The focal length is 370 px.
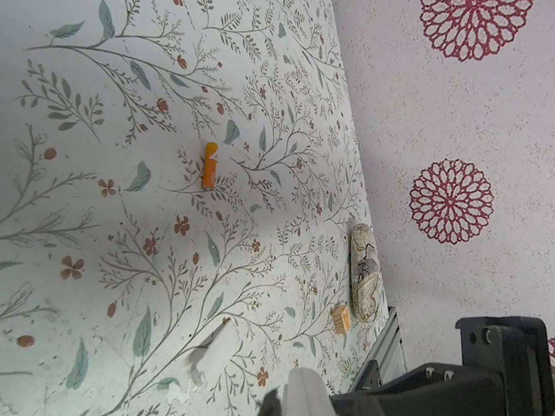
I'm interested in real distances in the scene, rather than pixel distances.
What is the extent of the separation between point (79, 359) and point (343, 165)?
523 mm

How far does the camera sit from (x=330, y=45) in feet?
2.391

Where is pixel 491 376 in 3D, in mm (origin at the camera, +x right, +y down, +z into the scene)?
(100, 73, 162)

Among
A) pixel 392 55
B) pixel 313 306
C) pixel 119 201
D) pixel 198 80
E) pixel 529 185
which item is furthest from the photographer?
pixel 392 55

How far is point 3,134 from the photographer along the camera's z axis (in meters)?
0.222

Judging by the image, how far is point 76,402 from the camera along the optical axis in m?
0.232

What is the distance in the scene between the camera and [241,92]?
426 mm

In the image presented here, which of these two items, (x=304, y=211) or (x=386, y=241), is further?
(x=386, y=241)

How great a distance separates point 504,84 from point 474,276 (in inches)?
14.68

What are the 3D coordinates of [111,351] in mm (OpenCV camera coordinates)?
(-103, 85, 254)

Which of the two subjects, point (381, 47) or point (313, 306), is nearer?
point (313, 306)

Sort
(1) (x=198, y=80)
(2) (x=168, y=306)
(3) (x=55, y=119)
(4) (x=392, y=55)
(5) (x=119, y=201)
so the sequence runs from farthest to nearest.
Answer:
(4) (x=392, y=55) → (1) (x=198, y=80) → (2) (x=168, y=306) → (5) (x=119, y=201) → (3) (x=55, y=119)

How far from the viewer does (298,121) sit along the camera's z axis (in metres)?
0.543

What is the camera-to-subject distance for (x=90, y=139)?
264 mm

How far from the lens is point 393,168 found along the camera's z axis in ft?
2.644

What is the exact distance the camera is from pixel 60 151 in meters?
0.246

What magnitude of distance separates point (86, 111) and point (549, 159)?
758 millimetres

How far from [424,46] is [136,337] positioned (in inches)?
29.21

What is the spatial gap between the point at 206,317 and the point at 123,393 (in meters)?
0.086

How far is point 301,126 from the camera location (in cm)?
54.9

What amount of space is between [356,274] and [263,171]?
10.64 inches

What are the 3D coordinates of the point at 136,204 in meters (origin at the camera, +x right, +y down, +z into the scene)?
(-0.099, -0.003, 0.287)

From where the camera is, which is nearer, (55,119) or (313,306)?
(55,119)
